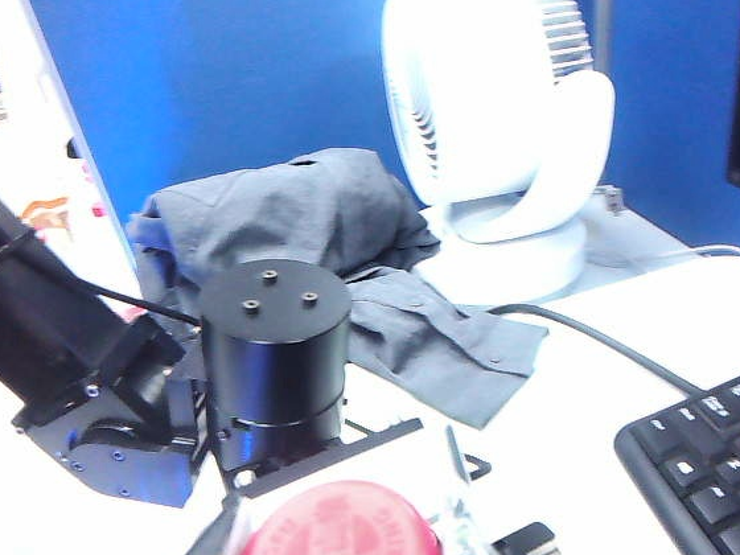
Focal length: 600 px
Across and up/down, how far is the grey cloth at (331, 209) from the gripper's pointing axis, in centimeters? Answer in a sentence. In the tool frame, pointing the fingers straight at the grey cloth at (331, 209) calls for a shift of 5.9 centimeters to the left and 13.9 centimeters down.
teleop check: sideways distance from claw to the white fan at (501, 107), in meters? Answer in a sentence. The lateral move that lines the hand up with the white fan at (501, 107) is 0.081 meters to the right.
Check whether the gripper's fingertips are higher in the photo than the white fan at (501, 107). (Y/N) N.
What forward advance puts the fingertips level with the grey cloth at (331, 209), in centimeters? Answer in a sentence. The along-axis distance from the fingertips to the grey cloth at (331, 209) works out to 39.5 centimeters.
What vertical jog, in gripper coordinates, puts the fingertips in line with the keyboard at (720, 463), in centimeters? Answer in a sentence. In the gripper frame, the vertical correction needed to align with the keyboard at (720, 463) is 18.6 centimeters down.
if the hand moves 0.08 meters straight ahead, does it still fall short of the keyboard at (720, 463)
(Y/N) Y.
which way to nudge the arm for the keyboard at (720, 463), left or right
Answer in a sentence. The keyboard at (720, 463) is positioned to the gripper's right.
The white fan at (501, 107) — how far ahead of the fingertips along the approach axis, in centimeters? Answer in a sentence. The approach depth from the fingertips to the white fan at (501, 107) is about 42.3 centimeters.
